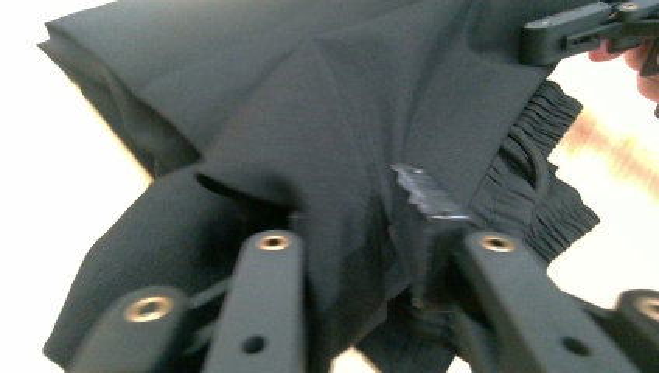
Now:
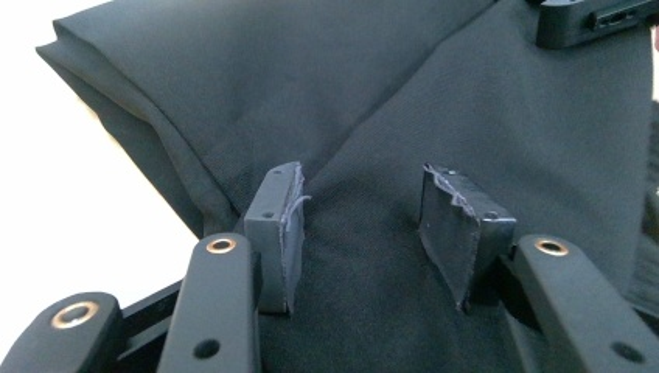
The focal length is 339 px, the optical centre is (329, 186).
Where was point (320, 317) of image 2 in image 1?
hidden
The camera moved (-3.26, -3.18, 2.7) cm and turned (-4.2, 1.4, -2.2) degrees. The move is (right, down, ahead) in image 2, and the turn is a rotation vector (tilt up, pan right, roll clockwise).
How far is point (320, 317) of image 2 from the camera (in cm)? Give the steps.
Same point in image 1: hidden, so can't triangulate
Depth ≈ 10.5 cm
